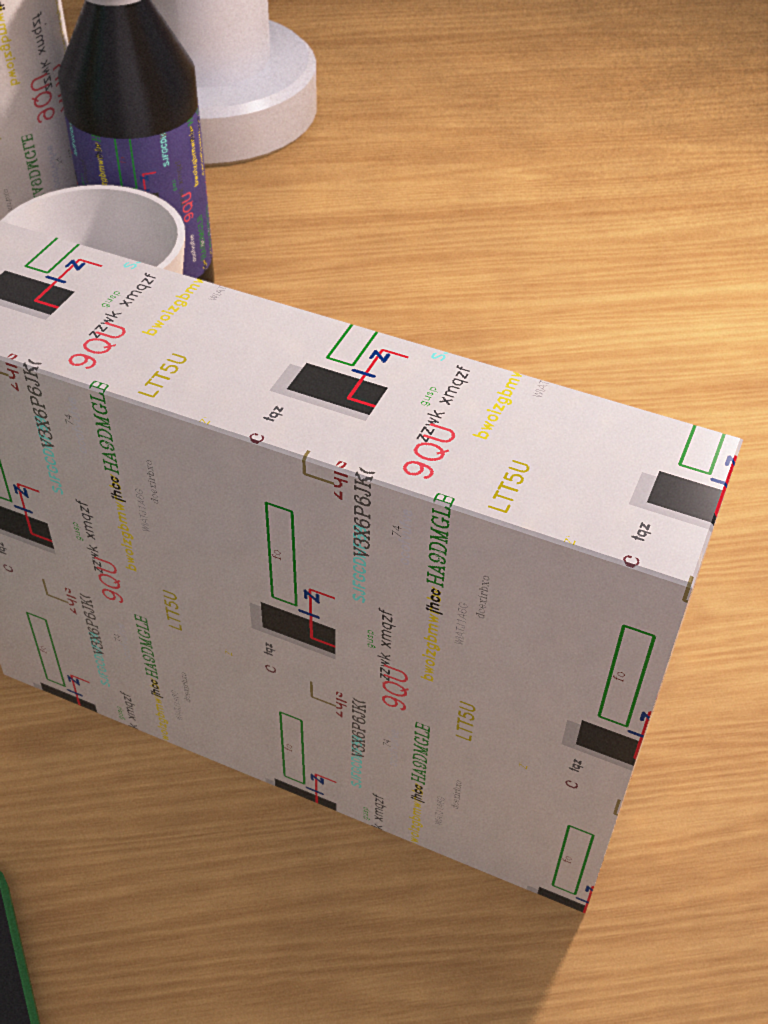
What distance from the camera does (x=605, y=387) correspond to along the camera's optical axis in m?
0.554

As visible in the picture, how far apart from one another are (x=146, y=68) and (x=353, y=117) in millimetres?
239

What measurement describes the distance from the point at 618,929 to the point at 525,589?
149 mm

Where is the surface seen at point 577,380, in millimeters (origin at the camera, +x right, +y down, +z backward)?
(90, -61, -557)

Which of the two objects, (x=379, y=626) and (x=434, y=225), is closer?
(x=379, y=626)

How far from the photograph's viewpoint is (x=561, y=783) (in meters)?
0.334

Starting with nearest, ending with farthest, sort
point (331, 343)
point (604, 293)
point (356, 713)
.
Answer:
point (331, 343)
point (356, 713)
point (604, 293)

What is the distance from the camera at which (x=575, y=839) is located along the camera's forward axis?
35.1 centimetres

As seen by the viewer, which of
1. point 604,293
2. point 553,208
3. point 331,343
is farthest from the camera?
point 553,208

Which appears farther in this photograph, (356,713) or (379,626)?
(356,713)

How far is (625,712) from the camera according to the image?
0.987 feet

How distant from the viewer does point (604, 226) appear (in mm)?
645

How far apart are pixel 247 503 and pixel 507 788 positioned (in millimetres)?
116

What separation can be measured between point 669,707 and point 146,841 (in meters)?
0.189

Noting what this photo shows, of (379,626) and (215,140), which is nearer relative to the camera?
(379,626)

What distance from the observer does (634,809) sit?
1.327ft

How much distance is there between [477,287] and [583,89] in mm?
223

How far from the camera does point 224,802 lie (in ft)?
1.320

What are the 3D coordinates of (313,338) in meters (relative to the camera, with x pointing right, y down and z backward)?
(-0.019, -0.046, -0.317)

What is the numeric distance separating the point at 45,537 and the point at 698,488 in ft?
0.629

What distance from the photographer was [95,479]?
0.328m

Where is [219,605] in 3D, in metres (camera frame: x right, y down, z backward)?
(-0.047, 0.027, -0.345)

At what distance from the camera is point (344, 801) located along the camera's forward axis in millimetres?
393
